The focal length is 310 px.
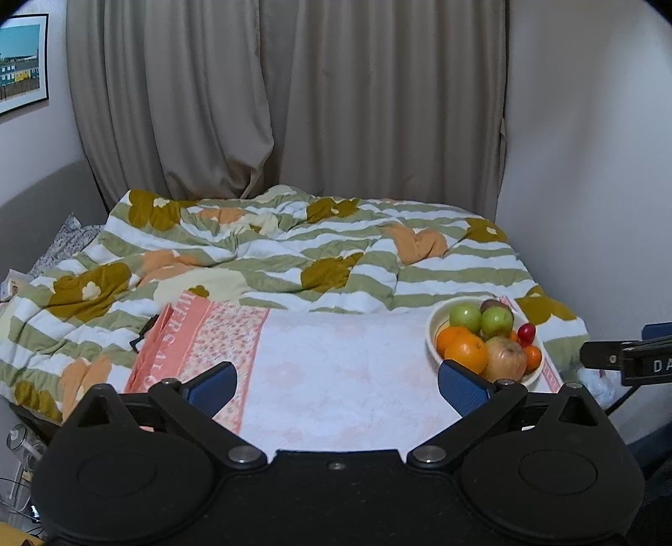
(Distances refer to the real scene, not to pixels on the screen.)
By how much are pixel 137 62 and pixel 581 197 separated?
191.8 cm

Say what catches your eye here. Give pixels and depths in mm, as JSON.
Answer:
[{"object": "bowl", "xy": [432, 332], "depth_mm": 464}, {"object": "white cloth", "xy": [336, 360], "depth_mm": 450}]

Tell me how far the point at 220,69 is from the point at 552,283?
160.6 cm

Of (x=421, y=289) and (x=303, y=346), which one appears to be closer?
(x=303, y=346)

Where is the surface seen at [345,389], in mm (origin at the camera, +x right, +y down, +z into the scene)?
(11, 129, 411)

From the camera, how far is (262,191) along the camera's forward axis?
1.459 meters

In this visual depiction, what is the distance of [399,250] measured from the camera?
98.8cm

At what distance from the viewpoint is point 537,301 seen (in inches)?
26.96

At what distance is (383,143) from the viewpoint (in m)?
1.346

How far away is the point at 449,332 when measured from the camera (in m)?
0.428

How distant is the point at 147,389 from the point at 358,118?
1.366 m

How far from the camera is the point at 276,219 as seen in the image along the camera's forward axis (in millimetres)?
1188

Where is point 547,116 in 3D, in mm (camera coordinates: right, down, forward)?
(808, -682, 856)

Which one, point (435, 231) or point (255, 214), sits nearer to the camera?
point (435, 231)

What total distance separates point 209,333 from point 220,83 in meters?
1.149

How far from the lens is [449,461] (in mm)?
59

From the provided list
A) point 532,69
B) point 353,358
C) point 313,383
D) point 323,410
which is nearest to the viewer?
point 323,410

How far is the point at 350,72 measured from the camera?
1132 millimetres
